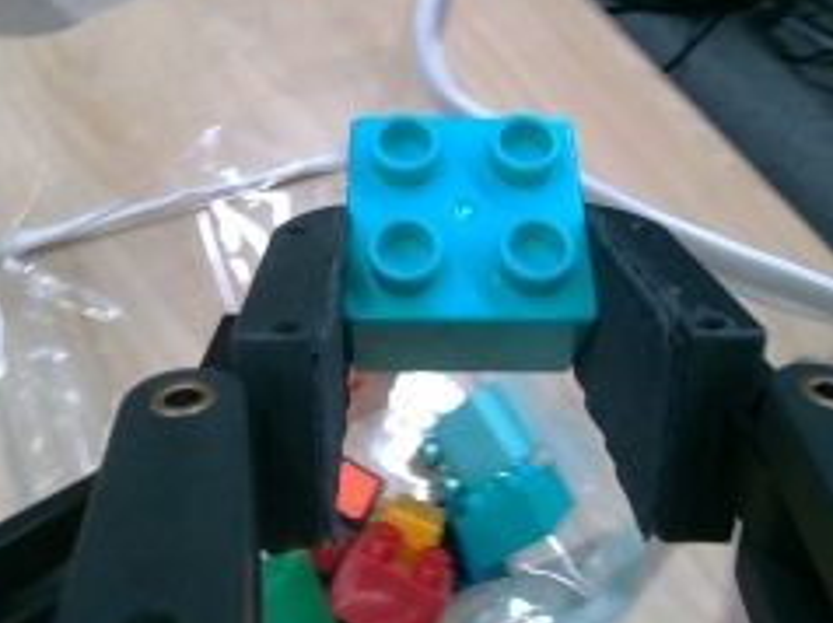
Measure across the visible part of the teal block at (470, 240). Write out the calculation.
Real size ≈ 3.0 cm
Endpoints: (470, 120), (470, 369)
Apparent size = 369 - 120 = 249 px
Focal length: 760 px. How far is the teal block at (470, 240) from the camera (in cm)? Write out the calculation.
Depth = focal length · real size / apparent size = 760 · 3.0 / 249 = 9.2 cm
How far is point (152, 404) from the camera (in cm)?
6.3
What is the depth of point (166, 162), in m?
0.377
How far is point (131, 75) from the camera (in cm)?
40.7
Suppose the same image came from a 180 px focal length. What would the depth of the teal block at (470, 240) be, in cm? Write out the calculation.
Depth = focal length · real size / apparent size = 180 · 3.0 / 249 = 2.2 cm
